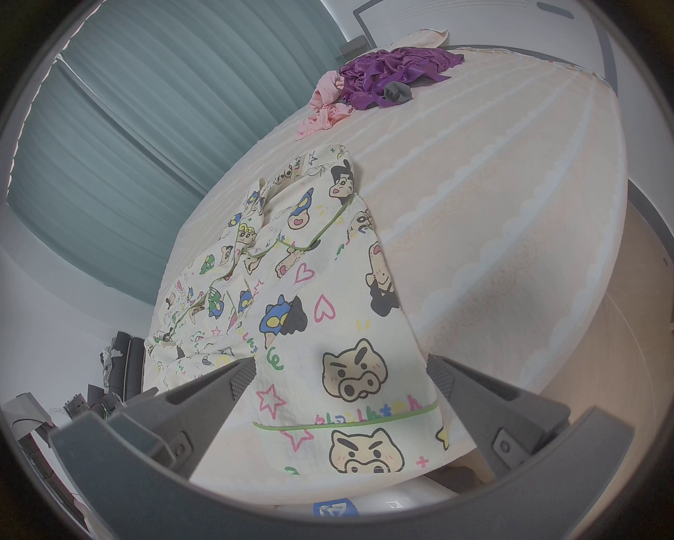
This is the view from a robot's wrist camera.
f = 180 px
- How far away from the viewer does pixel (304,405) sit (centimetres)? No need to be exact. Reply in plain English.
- From the lens, pixel (304,405) is about 12 cm away.
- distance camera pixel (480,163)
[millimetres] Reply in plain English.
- The camera is separated from pixel (480,163) by 144 mm.
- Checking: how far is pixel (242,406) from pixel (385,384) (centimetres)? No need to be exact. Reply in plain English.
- The direct distance between pixel (242,406) and pixel (385,384) works out to 15 cm.
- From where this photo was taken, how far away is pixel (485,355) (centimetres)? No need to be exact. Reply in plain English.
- Looking through the camera, pixel (485,355) is about 9 cm away.
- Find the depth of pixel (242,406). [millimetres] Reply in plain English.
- In camera coordinates, pixel (242,406) has a depth of 144 mm.
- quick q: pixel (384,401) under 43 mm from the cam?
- No.
